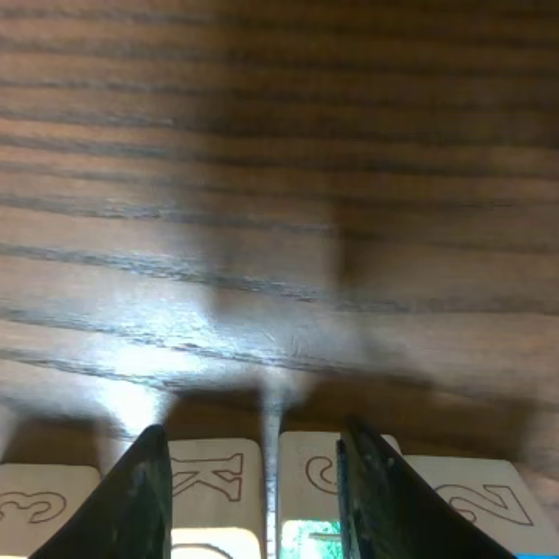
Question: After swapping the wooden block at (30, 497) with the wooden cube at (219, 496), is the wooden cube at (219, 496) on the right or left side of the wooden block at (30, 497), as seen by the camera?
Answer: left

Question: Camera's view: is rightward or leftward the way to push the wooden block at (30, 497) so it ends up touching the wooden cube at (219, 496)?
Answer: rightward

